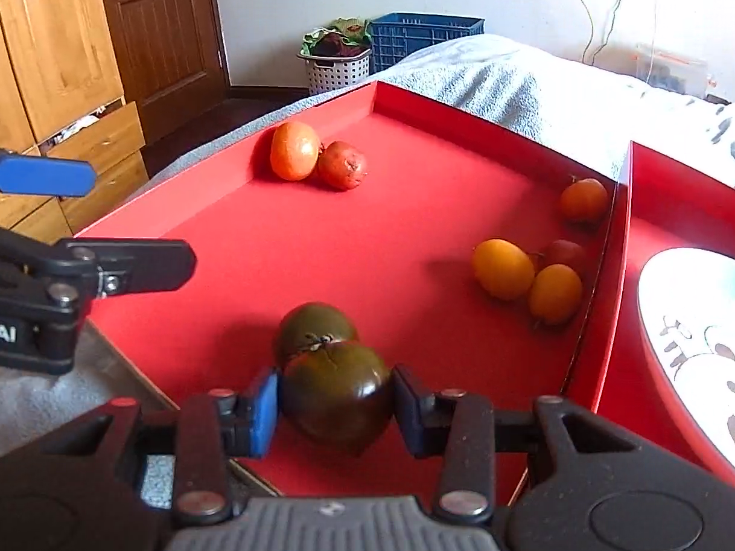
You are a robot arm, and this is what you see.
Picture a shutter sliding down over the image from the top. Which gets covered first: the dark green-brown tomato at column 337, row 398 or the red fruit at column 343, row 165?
the red fruit
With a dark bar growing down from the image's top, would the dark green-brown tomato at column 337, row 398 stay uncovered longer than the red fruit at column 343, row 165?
yes
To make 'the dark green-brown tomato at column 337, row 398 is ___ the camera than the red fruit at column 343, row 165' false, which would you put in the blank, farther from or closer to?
farther from
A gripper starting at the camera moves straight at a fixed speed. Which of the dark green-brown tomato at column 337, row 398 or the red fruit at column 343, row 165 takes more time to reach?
the red fruit
